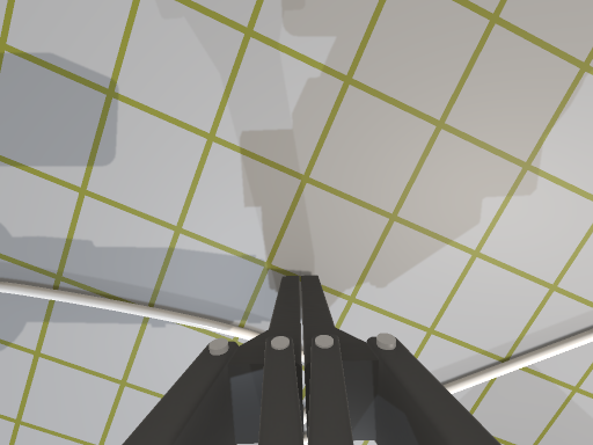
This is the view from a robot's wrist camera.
Query: Tell me if pixel (x=490, y=97) is nearer to the camera than 6 cm. (Y/N)
Result: N
Query: Straight-line distance, pixel (x=490, y=97) to pixel (x=290, y=213)? (Unit: centimeters)
Result: ~8.9 cm
Query: Am I right that pixel (x=478, y=19) is closer to the camera than pixel (x=59, y=307), or not? (Y/N)
Result: Y
Query: Give the depth of pixel (x=178, y=97) relative to the camera. (Unit: centimeters)
Result: ~10.3 cm
Query: How far back from the lens is pixel (x=290, y=213)? (Unit: centimeters)
Result: ~11.2 cm
Query: What distance separates pixel (x=59, y=307) from pixel (x=178, y=97)? (Unit: centimeters)
Result: ~10.4 cm
